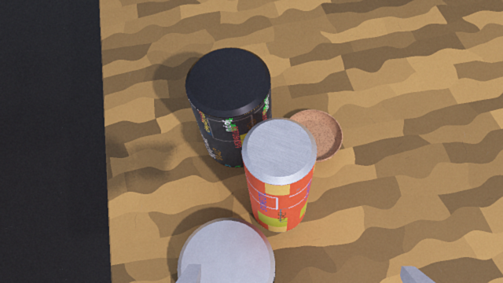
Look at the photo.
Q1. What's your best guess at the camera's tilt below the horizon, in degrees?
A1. 62

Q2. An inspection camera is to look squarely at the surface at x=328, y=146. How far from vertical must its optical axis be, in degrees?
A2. 1

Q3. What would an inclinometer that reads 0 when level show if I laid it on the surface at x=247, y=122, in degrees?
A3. 90

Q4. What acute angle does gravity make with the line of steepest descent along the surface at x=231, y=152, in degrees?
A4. 0

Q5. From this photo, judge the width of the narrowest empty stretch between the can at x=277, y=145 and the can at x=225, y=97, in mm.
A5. 26

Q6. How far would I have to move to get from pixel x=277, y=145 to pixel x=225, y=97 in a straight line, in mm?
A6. 75

